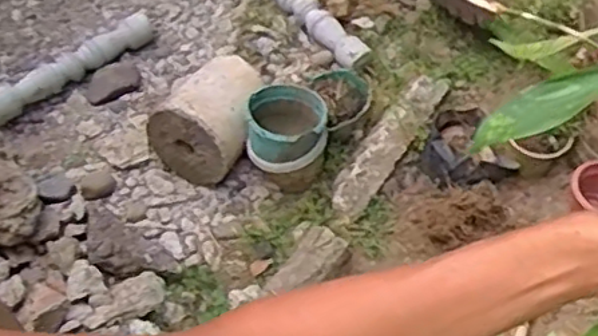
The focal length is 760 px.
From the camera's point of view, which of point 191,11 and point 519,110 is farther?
point 191,11

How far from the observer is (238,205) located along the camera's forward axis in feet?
5.45

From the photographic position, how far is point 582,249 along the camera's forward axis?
15.84 inches

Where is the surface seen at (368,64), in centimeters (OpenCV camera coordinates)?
(17.6, -26.0, 193.1)

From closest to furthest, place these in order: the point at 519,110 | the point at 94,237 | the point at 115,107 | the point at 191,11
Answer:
the point at 519,110 → the point at 94,237 → the point at 115,107 → the point at 191,11

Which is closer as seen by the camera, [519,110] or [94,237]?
[519,110]

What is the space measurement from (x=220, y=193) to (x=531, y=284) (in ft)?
4.28

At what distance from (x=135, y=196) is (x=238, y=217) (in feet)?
0.75

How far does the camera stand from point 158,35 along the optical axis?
1888 millimetres

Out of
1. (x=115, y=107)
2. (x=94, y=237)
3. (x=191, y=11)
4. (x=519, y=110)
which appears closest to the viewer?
(x=519, y=110)

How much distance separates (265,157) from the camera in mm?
1569

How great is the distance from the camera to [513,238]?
41.6 centimetres

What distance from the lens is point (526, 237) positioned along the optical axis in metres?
0.41

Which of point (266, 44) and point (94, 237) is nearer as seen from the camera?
point (94, 237)

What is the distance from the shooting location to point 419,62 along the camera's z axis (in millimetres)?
1982

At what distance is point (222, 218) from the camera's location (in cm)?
164.4

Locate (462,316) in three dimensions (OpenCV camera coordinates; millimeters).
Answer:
(89, 81, 417)

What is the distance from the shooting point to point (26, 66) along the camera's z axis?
5.786 feet

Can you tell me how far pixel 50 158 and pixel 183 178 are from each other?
0.990ft

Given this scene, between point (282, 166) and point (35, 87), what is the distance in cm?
61.4

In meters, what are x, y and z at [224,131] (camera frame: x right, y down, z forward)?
(-0.154, -0.074, 1.567)

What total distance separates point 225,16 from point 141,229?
665 millimetres

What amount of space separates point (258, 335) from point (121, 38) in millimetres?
1545
